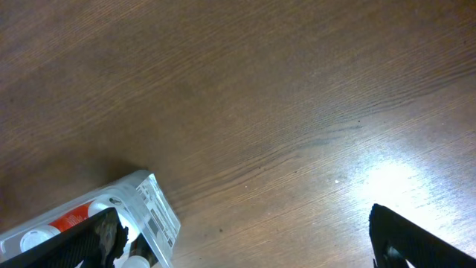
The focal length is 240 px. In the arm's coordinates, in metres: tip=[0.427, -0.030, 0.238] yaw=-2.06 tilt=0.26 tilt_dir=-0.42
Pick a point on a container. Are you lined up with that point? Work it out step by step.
Container: pixel (132, 194)
Where the gripper would land: (240, 127)
Gap right in the picture ≈ -0.122 m
Gap up in the picture ≈ -0.067 m
Picture right, in the arm's axes = (cos(yaw), sin(yaw)) = (cos(-2.06), sin(-2.06)) = (-0.470, -0.883)
Picture up, in the arm's axes = (-sin(yaw), cos(yaw)) = (0.883, -0.470)
Move = gap right × picture right + gap up × picture up = -0.122 × (-0.470, -0.883) + (-0.067) × (0.883, -0.470) = (-0.002, 0.139) m
Goal = tip + move = (0.427, -0.030) + (-0.002, 0.139) = (0.425, 0.109) m
Length of the move = √((-0.002)² + 0.139²) = 0.139 m
Lined up (within 0.02 m)? 0.139 ≥ 0.02, so no
